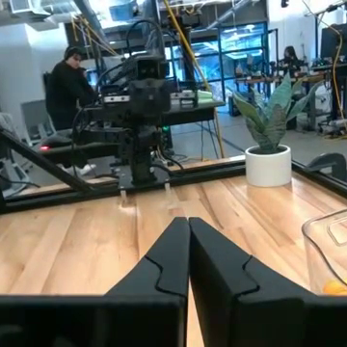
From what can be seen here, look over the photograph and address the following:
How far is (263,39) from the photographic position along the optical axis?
180.43 inches

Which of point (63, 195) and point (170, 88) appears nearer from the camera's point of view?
point (170, 88)

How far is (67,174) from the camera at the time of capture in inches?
29.11

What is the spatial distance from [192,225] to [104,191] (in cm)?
69.4

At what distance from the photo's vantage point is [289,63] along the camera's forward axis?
4403mm

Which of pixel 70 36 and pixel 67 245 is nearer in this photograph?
pixel 67 245

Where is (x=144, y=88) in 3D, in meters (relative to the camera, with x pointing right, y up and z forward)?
(-0.053, 0.154, 0.563)

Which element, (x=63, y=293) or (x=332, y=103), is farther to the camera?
(x=332, y=103)

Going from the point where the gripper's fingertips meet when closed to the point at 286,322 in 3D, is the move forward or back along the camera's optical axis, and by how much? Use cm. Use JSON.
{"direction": "back", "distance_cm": 6.7}

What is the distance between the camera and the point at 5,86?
4.628 m

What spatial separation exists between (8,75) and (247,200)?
5004 mm

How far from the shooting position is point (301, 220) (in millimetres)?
534

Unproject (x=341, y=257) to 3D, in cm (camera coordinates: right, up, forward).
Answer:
(22.5, -11.3, 42.2)

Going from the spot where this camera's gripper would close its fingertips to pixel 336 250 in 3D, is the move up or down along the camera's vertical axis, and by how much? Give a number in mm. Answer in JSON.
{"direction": "down", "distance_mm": 88}

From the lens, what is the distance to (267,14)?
14.865ft

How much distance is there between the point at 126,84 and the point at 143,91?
0.187 feet

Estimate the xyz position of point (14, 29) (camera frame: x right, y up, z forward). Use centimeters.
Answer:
(-235.8, 213.0, 450.8)

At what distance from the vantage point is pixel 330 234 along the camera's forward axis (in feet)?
1.566

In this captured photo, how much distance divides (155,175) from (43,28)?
4774 millimetres

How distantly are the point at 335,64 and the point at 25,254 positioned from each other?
4.280m

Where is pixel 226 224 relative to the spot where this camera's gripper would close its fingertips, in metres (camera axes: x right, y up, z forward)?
(0.086, -0.070, 0.446)

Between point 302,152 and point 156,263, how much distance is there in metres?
4.075

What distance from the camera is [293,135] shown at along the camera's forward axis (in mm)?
4623

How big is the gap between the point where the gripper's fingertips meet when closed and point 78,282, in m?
0.385

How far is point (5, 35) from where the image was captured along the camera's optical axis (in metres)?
4.499

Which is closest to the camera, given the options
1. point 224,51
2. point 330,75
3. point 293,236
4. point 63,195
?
point 293,236

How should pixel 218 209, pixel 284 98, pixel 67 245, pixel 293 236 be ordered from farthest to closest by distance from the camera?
pixel 284 98 > pixel 218 209 > pixel 67 245 > pixel 293 236
